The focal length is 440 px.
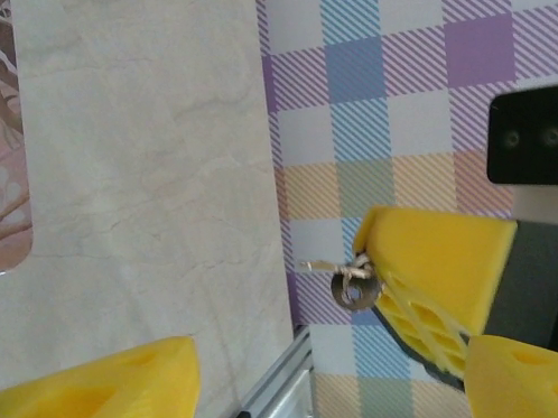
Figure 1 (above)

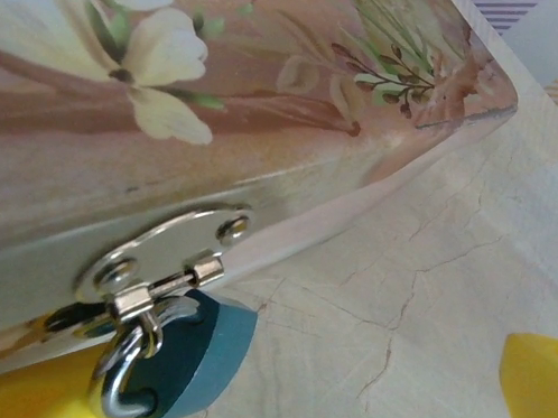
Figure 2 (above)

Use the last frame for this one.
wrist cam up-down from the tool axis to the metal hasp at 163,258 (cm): up 4
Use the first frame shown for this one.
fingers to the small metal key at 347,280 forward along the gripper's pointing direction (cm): 3
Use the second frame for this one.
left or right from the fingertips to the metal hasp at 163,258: left
